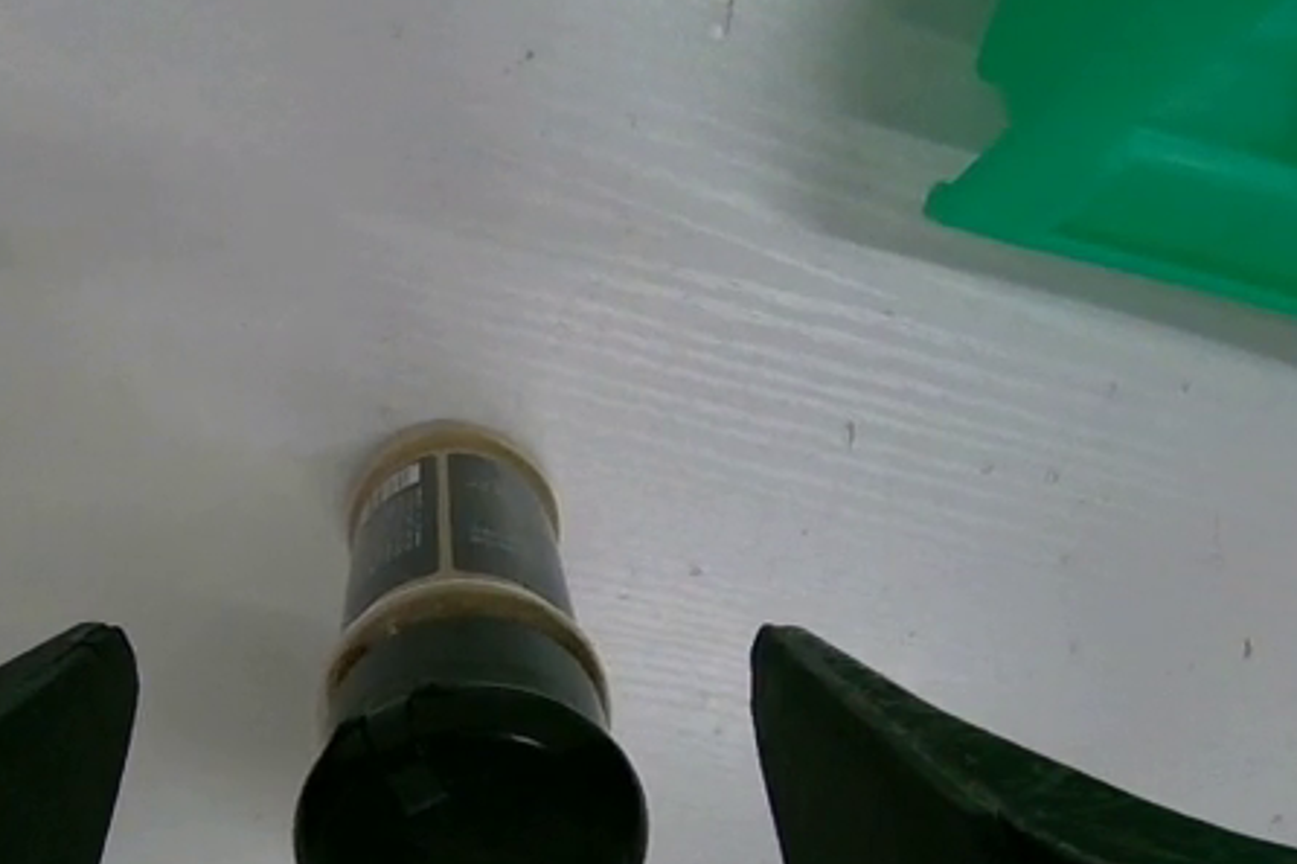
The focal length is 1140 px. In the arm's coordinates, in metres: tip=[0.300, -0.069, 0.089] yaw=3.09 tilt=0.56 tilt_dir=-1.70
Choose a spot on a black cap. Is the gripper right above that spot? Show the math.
Black cap: pixel (466, 813)
Going straight down, the gripper lands at: (440, 646)
Gap right in the image ≈ 0.002 m
Gap up in the image ≈ -0.007 m
Image right, in the arm's axes = (cos(yaw), sin(yaw)) = (cos(3.09), sin(3.09)) = (-0.999, 0.052)
Image up, in the arm's axes = (-sin(yaw), cos(yaw)) = (-0.052, -0.999)
Move = gap right × image right + gap up × image up = 0.002 × (-0.999, 0.052) + (-0.007) × (-0.052, -0.999) = (-0.002, 0.007) m
Goal = tip + move = (0.300, -0.069) + (-0.002, 0.007) = (0.298, -0.062) m
Length of the move = √((-0.002)² + 0.007²) = 0.007 m
Lined up (within 0.02 m)? 0.007 < 0.02, so yes
